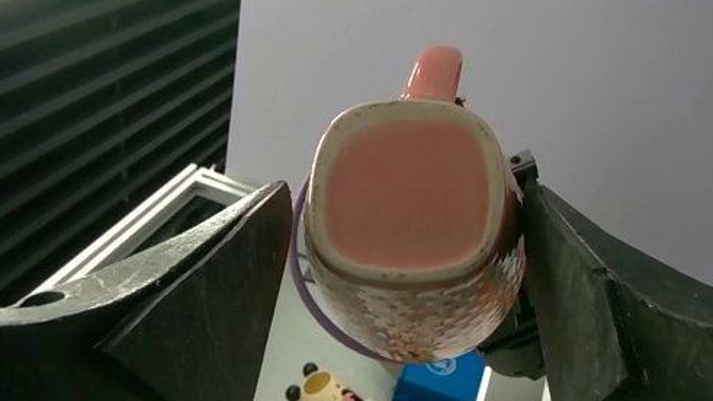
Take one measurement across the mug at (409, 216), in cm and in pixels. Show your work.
Actual span ≈ 4.8 cm
Edges: (308, 259), (511, 173)
Span in the image = √((511 − 308)² + (259 − 173)²) = 220 px
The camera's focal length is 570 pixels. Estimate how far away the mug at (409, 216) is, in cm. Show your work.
Depth = focal length × actual span / span in the image = 570 × 4.8 / 220 = 12.4 cm
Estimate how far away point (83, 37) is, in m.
2.352
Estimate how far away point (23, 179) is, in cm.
235.4
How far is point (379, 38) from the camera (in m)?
0.737
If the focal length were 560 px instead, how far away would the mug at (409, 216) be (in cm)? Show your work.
Depth = focal length × actual span / span in the image = 560 × 4.8 / 220 = 12.2 cm
